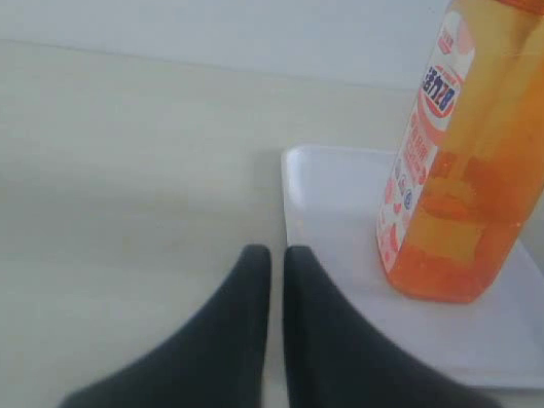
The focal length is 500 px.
Say the depth of the tray seen at column 328, row 196. Give it in mm. No need to be exact. Number only.
=> 456
Please report the distance between the lens and the spot at column 475, row 387. Give it in mm. No need to be exact. Number only.
=> 318
Report the depth value at the bottle seen at column 482, row 135. Give it in mm. No need to be exact. Number only.
=> 294
Please verify whether the lens is less than 300 millimetres from the spot at column 368, row 89. Reply YES or NO.
=> NO
Please give distance of the bottle seen at column 482, row 135 from the tray seen at column 328, row 196. Give it in mm. No need to be exact. Number only.
=> 182
What's farther from the viewpoint: the spot at column 43, row 379 or the spot at column 295, row 108?
=> spot at column 295, row 108
The spot at column 260, row 10 is how far from the camera in mm? No need to be exact. Number only.
=> 606
Please tell me the depth of the spot at column 452, row 211 as seen from the camera. Give it in mm. No need to be exact. Number only.
=> 328
